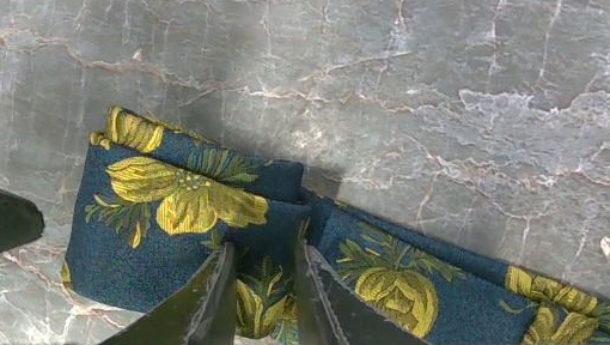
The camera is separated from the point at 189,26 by 0.189 metres.
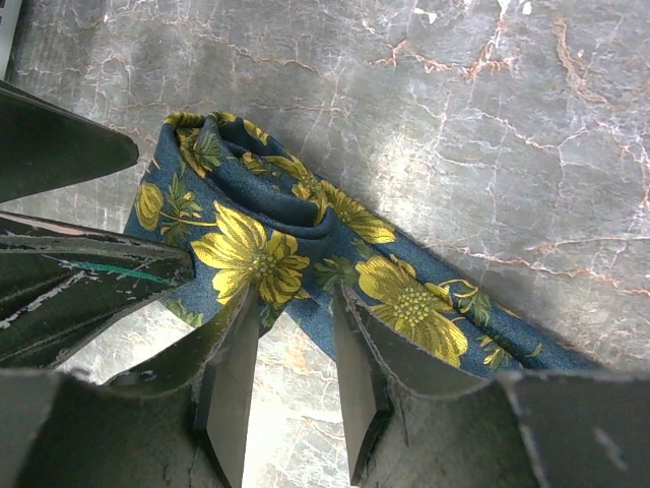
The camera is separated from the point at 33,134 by 0.171 metres.
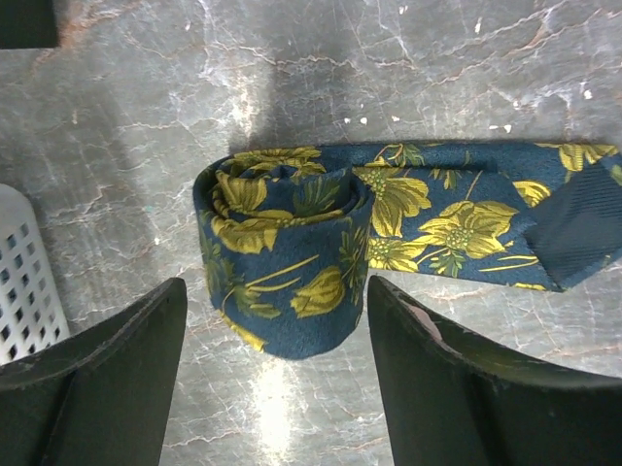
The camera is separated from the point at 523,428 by 0.056 metres.
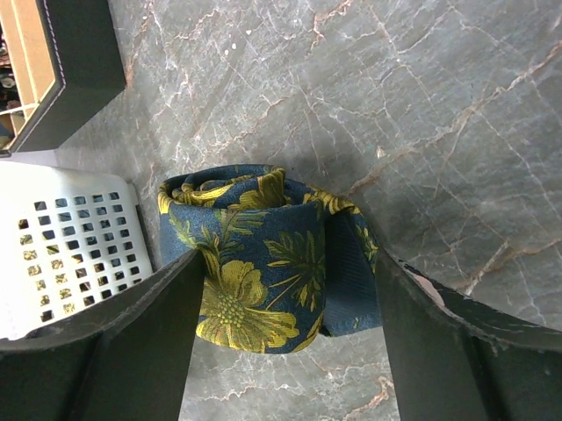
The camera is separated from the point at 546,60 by 0.105 metres.
